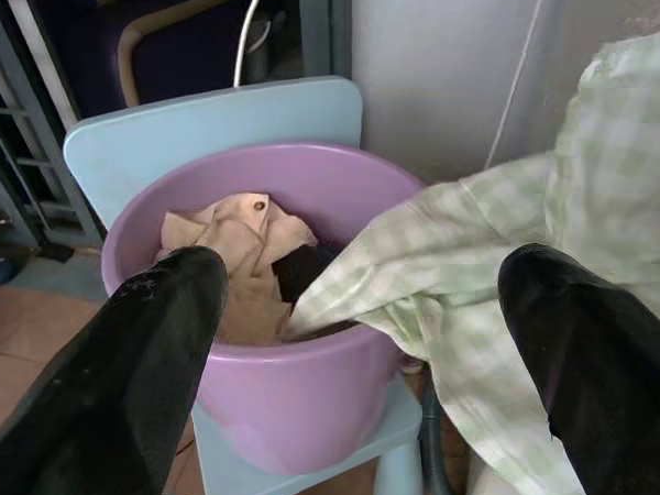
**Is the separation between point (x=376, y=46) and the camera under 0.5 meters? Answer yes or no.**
No

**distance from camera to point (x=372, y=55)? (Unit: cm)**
84 centimeters

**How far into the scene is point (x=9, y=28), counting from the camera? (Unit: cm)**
96 centimeters

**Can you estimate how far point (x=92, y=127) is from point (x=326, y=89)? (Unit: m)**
0.28 meters

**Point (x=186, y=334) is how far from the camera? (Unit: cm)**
8 centimeters

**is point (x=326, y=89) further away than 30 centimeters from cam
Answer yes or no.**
Yes

